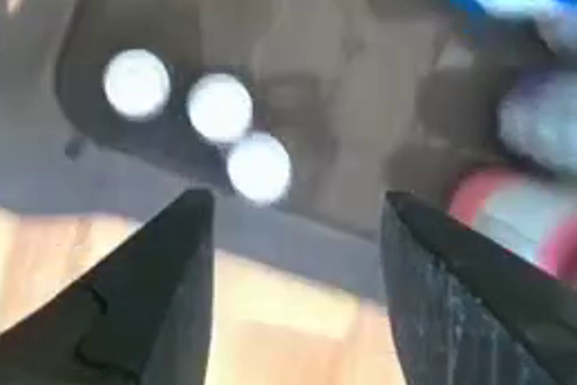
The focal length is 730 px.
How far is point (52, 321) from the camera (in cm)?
6.7
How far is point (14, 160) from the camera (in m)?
0.230
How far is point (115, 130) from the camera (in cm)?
23.3
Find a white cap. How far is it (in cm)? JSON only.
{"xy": [137, 77], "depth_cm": 20.7}
